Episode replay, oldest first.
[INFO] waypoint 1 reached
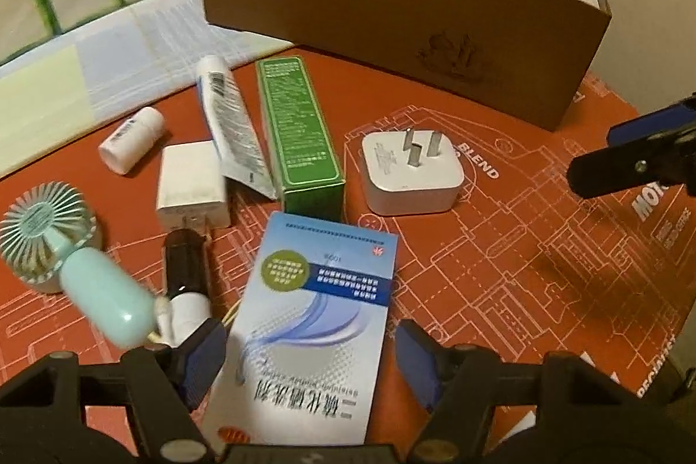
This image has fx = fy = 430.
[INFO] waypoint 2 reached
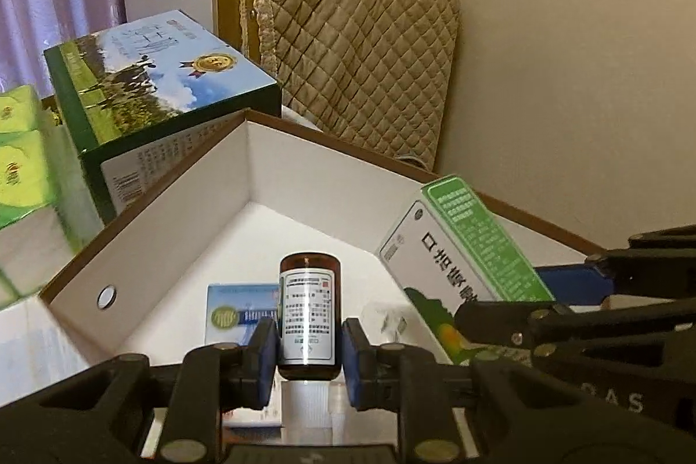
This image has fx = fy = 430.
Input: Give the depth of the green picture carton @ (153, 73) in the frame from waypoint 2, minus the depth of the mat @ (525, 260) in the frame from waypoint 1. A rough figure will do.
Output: 16 cm
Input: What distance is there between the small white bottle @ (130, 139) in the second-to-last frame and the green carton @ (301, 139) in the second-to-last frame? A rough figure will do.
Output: Roughly 13 cm
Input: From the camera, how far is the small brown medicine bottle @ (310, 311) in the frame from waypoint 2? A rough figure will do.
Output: Roughly 14 cm
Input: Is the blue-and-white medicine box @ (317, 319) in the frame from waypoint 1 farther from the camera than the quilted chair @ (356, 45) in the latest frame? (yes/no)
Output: No
